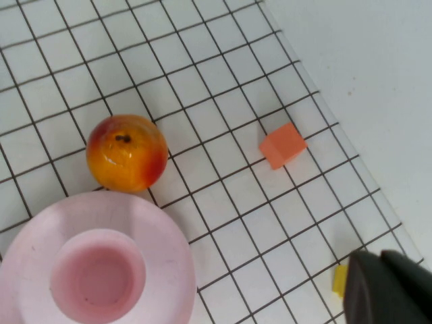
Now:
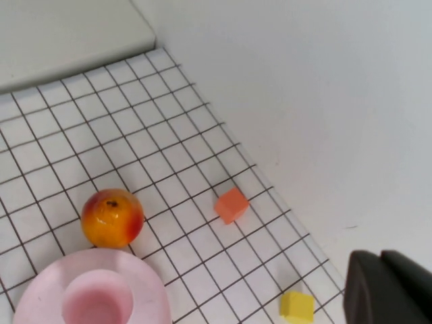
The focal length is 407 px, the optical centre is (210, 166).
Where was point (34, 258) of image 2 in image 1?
[28, 196]
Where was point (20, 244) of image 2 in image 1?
[11, 177]
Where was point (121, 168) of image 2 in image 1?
[142, 85]
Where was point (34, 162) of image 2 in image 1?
[31, 69]
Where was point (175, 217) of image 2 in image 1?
[209, 155]
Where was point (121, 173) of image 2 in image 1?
[142, 92]
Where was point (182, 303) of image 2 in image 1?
[211, 266]
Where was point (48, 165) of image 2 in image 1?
[49, 74]
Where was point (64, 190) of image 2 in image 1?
[68, 110]
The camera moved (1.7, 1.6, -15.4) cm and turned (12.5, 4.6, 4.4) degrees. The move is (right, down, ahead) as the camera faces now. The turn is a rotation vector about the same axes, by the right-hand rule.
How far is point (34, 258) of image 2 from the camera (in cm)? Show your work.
Match in image 1: (28, 196)
Lens distortion: small
Without the rotation = (28, 196) rotated by (-12.5, -4.6, -4.4) degrees = (-16, 308)
Shift in x = -16 - 34 = -50 px
Pixels from centre = -16 - 210 = -226 px
Depth = (focal length * move right - pixels from centre * move ahead) / shift = (407 * 1.7 - (-226) * (-15.4)) / (-50) = (691.9 - 3480.4) / (-50) = -2788.5 / (-50) = 55.8 cm
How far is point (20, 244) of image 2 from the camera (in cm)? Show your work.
Match in image 1: (11, 177)
Lens distortion: small
Without the rotation = (11, 177) rotated by (-12.5, -4.6, -4.4) degrees = (-34, 289)
Shift in x = -34 - 20 = -54 px
Pixels from centre = -34 - 210 = -244 px
Depth = (focal length * move right - pixels from centre * move ahead) / shift = (407 * 1.7 - (-244) * (-15.4)) / (-54) = (691.9 - 3757.6) / (-54) = -3065.7 / (-54) = 56.8 cm
